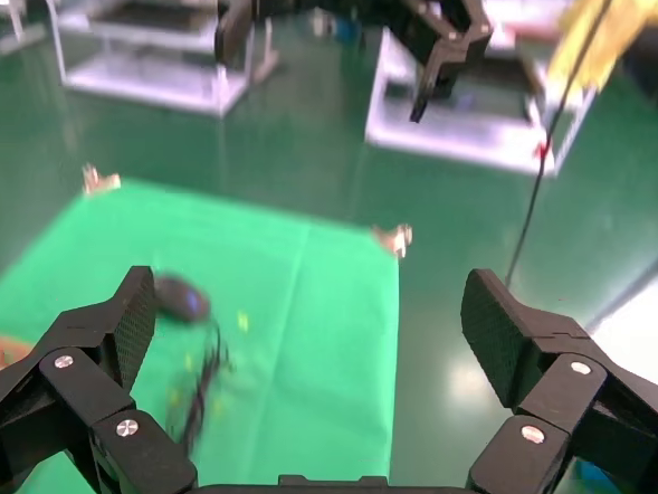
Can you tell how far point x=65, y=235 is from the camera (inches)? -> about 28.3 inches
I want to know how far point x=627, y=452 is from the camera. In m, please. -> about 0.105 meters
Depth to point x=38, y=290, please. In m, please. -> about 0.635 meters
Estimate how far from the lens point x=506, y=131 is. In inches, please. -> about 112.4 inches
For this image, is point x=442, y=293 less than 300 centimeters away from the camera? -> yes
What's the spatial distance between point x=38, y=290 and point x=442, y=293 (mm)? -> about 1459 millimeters
